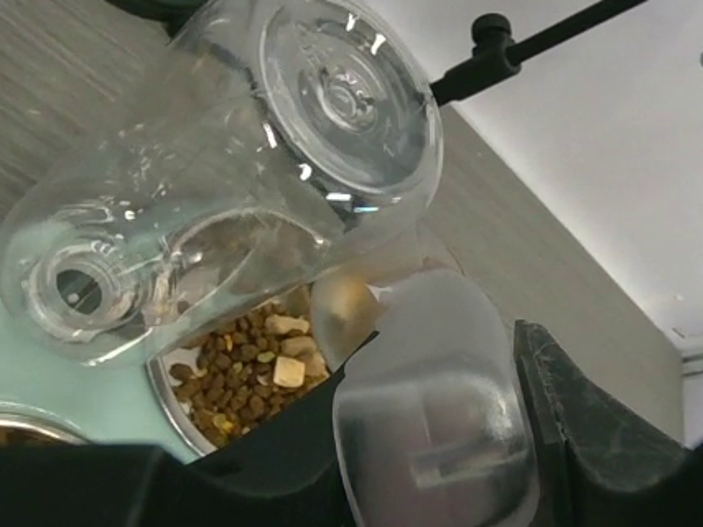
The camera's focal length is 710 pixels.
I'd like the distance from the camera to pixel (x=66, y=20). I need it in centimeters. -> I'd estimate 37.7 centimeters.
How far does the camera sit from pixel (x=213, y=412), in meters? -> Its depth is about 0.352 meters.
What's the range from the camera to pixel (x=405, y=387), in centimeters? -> It's about 9.0 centimeters away.
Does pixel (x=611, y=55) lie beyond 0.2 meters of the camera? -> Yep.
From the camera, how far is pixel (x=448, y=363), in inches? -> Somewhere near 3.7 inches.
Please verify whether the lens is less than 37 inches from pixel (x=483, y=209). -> Yep.
